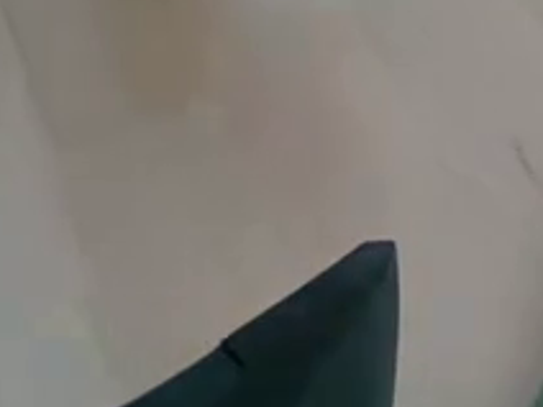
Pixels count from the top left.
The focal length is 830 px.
Please verify whether the lens is less than 30 cm from the point at (113,236).
1) No
2) Yes
2

Give me the range from the camera to the point at (352,154).
1) 34.9 cm
2) 22.9 cm
3) 15.0 cm
4) 53.3 cm
2

Give me the direct distance from the point at (113,236) to the point at (362,16).
1) 9.5 cm
2) 4.9 cm
1

is the camera less than 10 cm away from the point at (157,351)
1) No
2) Yes
1

